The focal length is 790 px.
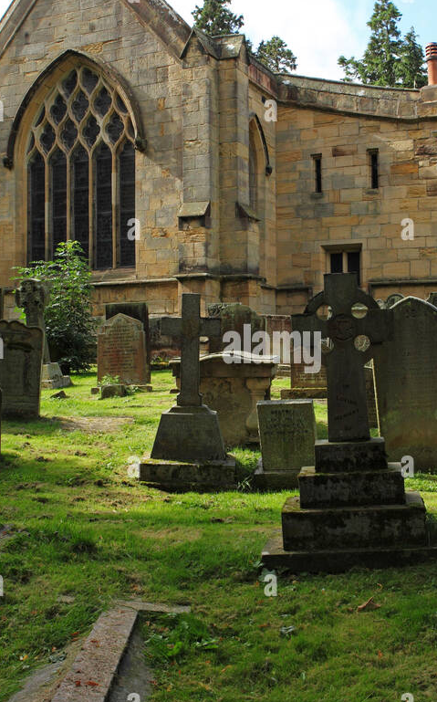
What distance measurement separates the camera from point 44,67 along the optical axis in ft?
73.9

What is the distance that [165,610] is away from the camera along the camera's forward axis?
14.8ft

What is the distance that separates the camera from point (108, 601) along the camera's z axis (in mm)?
4633

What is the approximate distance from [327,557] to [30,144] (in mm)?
20194

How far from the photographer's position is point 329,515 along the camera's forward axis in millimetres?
5250

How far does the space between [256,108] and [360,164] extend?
3116 mm

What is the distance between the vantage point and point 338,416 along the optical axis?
5.62m

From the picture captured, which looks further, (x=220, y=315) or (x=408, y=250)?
(x=408, y=250)

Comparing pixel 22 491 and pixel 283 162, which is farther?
pixel 283 162

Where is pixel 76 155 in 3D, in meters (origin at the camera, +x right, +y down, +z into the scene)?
(-3.92, -5.39, 22.53)

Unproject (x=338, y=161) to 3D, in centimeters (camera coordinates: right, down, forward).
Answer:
(329, -515, 2159)

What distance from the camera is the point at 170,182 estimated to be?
20377 mm

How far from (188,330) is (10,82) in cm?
1747

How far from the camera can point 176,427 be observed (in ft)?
26.0

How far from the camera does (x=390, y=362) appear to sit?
793 centimetres

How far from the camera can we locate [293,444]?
25.0 ft

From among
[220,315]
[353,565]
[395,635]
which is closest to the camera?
[395,635]

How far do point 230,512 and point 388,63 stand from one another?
125 feet

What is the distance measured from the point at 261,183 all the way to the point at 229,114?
2.35 metres

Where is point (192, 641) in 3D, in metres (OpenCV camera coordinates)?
(-0.14, 1.56, 4.19)

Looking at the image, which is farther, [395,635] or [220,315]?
[220,315]

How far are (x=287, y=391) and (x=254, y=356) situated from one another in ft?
8.55

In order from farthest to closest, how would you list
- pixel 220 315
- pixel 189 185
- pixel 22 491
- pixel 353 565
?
pixel 189 185
pixel 220 315
pixel 22 491
pixel 353 565
